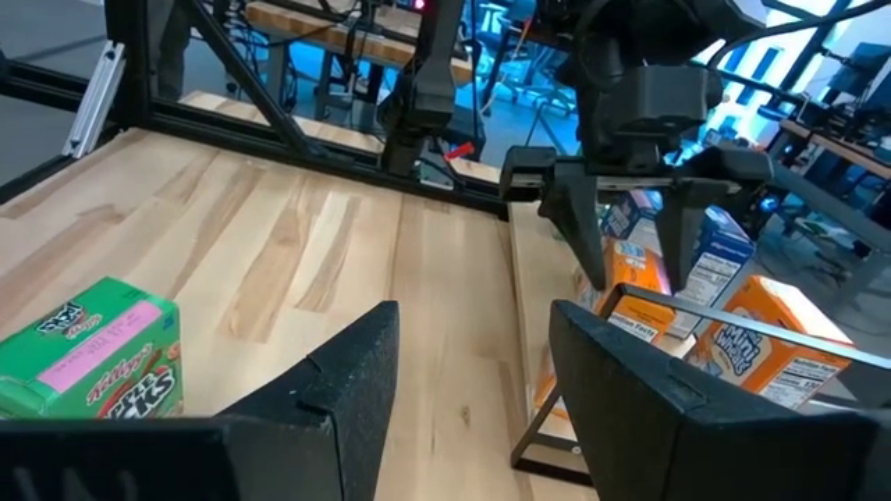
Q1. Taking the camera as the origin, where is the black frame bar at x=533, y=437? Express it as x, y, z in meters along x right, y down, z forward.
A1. [0.066, 0.137, 0.327]

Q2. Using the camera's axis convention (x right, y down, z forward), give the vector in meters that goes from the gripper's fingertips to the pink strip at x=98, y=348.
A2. [-0.160, 0.025, 0.087]

